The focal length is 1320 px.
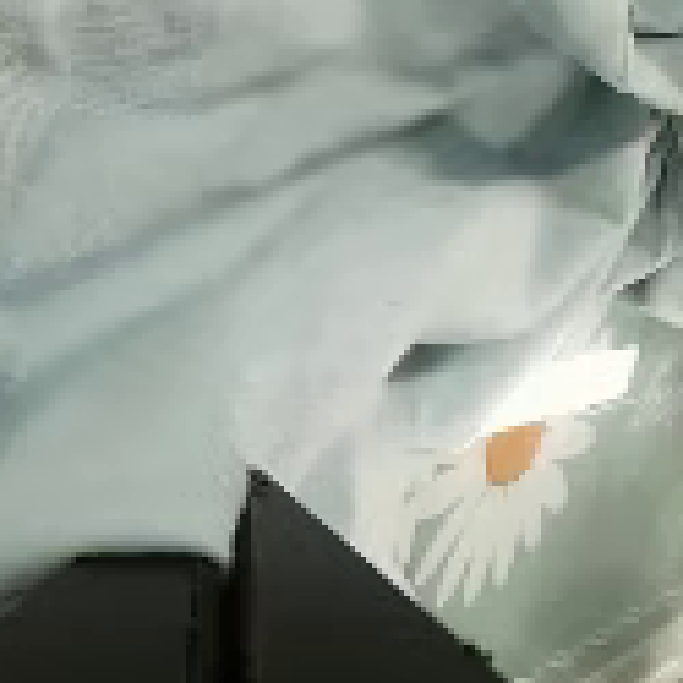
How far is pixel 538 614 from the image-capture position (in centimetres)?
49.3

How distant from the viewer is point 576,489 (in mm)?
482

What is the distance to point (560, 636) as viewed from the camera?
1.707 feet

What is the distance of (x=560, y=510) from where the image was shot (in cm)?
47.7

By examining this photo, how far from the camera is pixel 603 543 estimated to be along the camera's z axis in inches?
20.58

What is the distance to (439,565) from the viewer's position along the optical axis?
1.362 ft

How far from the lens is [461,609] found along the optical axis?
0.439 metres

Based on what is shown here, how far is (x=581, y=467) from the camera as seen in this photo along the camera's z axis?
47.8 centimetres

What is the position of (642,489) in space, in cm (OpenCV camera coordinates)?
(12.0, 5.9, 53.5)

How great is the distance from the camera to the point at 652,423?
1.700ft
